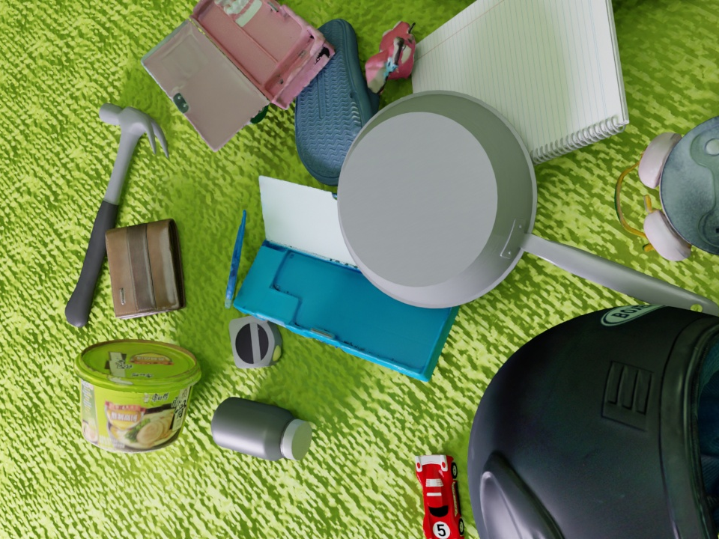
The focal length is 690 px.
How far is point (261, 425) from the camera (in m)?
0.745
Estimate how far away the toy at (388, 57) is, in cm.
73.4
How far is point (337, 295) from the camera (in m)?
0.702
